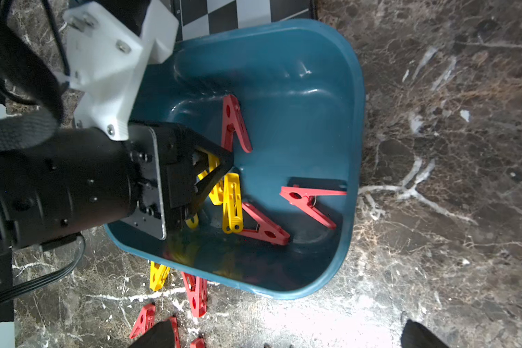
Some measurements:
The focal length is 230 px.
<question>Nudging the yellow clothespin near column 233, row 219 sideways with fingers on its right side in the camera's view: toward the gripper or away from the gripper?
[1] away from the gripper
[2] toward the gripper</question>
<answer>1</answer>
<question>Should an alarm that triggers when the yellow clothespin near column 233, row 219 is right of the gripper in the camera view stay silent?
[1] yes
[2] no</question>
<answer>1</answer>
